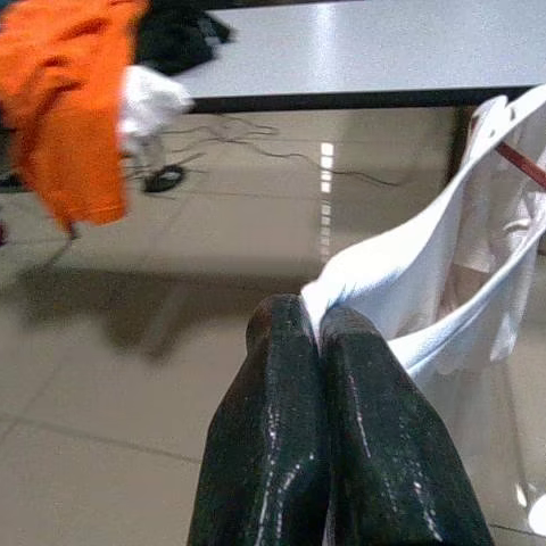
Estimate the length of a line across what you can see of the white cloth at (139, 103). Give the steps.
Physical size ≈ 7.8 cm
Edge pixels: (123, 85), (162, 128)
Size in pixels = sqrt((162 - 123)^2 + (128 - 85)^2) = 58 px
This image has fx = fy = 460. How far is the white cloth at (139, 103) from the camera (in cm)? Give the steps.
Distance = focal length * physical size / size in pixels = 460 * 7.8 / 58 = 61.9 cm
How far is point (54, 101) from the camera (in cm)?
63.3
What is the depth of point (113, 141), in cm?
64.6
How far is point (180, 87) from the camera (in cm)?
63.6
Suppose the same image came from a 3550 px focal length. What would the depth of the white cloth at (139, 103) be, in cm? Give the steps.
Distance = focal length * physical size / size in pixels = 3550 * 7.8 / 58 = 477.4 cm
